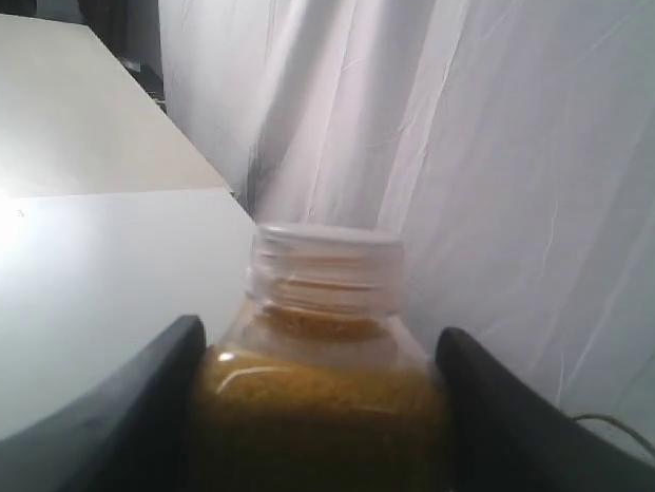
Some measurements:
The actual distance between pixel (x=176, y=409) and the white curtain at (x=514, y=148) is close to 61.9 cm.
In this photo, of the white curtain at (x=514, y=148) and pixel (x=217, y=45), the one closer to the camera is the white curtain at (x=514, y=148).
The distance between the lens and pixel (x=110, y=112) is 135.0 cm.
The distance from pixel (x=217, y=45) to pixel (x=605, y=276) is 113.7 cm.
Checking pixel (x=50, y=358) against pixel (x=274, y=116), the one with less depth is pixel (x=50, y=358).
